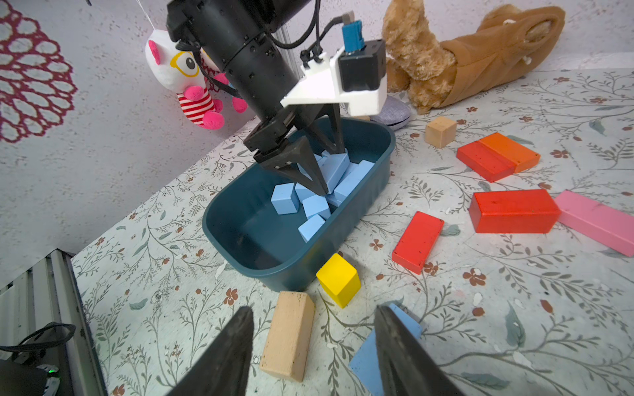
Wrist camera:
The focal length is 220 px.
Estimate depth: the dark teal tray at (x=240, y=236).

around 31.1 centimeters

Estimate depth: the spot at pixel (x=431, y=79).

around 35.1 centimeters

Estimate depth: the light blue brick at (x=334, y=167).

around 28.2 centimeters

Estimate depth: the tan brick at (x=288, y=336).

around 18.7 centimeters

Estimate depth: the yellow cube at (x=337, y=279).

around 20.7 centimeters

